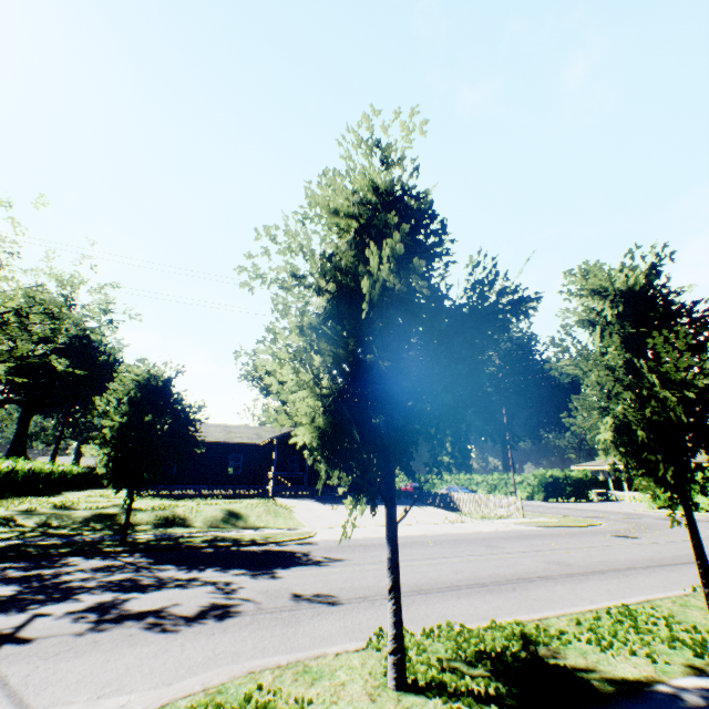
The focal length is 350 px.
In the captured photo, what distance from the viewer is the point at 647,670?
421cm

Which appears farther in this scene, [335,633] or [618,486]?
[618,486]

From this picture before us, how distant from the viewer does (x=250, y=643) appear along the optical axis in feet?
16.6

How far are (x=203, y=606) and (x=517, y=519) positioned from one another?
1922 centimetres

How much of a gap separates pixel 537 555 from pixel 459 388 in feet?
33.3

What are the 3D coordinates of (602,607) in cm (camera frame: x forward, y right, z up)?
(630, 440, -450)

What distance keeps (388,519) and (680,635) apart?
487 centimetres

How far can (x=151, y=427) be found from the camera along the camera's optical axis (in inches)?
468

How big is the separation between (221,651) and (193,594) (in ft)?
9.42

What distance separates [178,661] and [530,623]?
5.12 meters

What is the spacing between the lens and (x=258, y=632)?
5.45m

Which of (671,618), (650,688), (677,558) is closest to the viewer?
(650,688)

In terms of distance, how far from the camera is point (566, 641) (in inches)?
190

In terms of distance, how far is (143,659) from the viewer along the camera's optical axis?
4.54 metres

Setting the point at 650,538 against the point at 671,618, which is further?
the point at 650,538

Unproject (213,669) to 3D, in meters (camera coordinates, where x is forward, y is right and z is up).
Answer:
(4.32, -1.72, -3.84)

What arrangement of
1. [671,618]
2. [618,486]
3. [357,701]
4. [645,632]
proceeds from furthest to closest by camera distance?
[618,486] → [671,618] → [645,632] → [357,701]

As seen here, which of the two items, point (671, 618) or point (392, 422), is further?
point (671, 618)

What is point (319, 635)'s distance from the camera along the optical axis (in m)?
5.37

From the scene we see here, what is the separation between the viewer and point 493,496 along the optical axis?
918 inches

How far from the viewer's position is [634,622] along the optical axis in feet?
18.2

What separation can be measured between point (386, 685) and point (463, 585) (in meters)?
4.80

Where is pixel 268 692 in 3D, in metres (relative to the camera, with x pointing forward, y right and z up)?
(3.70, -0.90, -3.54)
